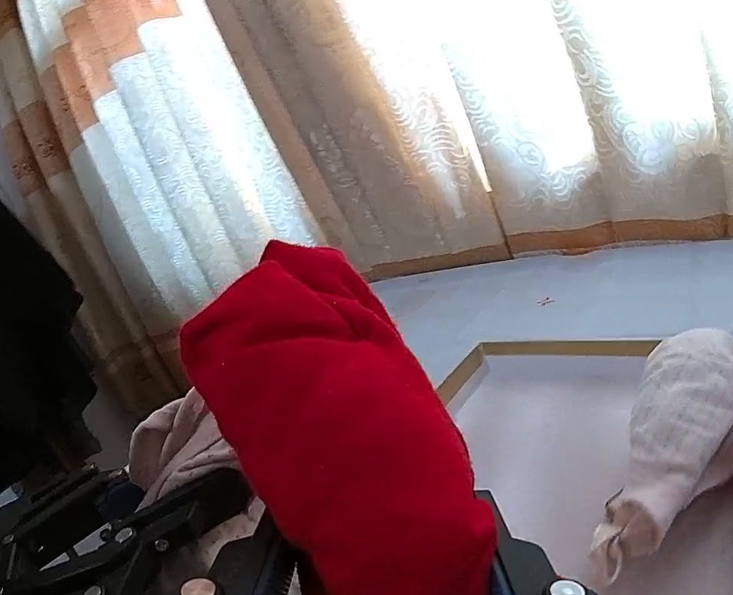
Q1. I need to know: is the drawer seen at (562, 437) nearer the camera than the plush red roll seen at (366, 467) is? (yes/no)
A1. No.

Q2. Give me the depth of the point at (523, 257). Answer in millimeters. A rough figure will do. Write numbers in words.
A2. Six hundred twenty-one millimetres.

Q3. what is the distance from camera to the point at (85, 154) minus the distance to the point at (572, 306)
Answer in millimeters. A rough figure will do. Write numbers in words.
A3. Six hundred eighty-eight millimetres.

